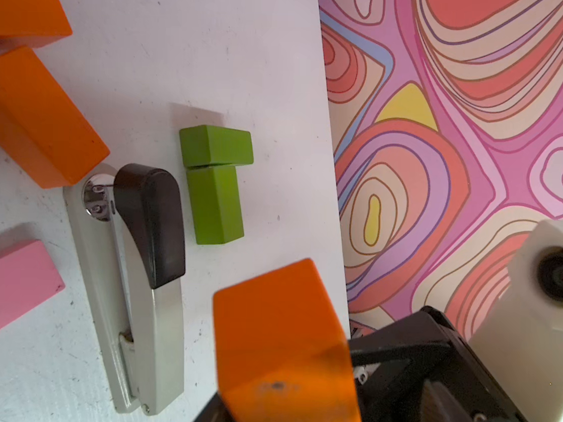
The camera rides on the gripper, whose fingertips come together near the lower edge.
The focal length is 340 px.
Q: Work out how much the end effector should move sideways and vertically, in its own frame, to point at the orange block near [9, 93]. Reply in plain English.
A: The alignment correction needed for the orange block near [9, 93] in the gripper frame is 14.5 cm to the left and 6.4 cm up.
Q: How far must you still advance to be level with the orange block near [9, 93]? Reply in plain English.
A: The approach depth from the fingertips to the orange block near [9, 93] is about 9.7 cm.
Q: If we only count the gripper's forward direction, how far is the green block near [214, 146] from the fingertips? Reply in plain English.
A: Counting only the direction the gripper points, the green block near [214, 146] is ahead of the jaw tips by 20.7 cm.
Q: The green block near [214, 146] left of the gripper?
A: yes
